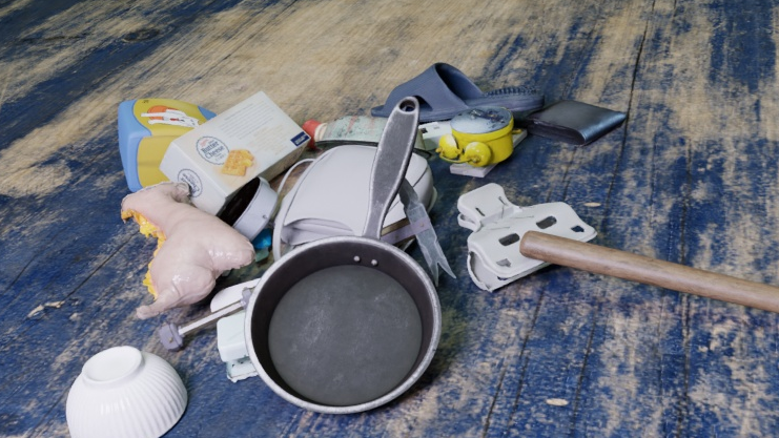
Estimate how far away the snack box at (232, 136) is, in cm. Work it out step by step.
Opposite edges: (169, 180), (282, 110)
Actual span across the view ≈ 18.2 cm
Apparent span = sqrt((282 - 169)^2 + (180 - 110)^2) = 133 px
Focal length ≈ 960 px
Depth = focal length * actual span / apparent span = 960 * 18.2 / 133 = 131.4 cm
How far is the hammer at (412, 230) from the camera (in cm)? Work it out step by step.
Opposite edges: (157, 330), (445, 255)
Actual span across the view ≈ 31.9 cm
Apparent span = sqrt((445 - 157)^2 + (330 - 255)^2) = 298 px
Depth = focal length * actual span / apparent span = 960 * 31.9 / 298 = 102.8 cm
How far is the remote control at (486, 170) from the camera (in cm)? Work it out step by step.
Opposite edges: (452, 173), (527, 132)
Actual span across the view ≈ 11.6 cm
Apparent span = sqrt((527 - 452)^2 + (173 - 132)^2) = 85 px
Depth = focal length * actual span / apparent span = 960 * 11.6 / 85 = 131.0 cm
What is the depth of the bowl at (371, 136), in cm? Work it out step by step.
Opposite edges: (312, 139), (433, 147)
Actual span across the view ≈ 16.2 cm
Apparent span = sqrt((433 - 312)^2 + (147 - 139)^2) = 121 px
Depth = focal length * actual span / apparent span = 960 * 16.2 / 121 = 128.5 cm
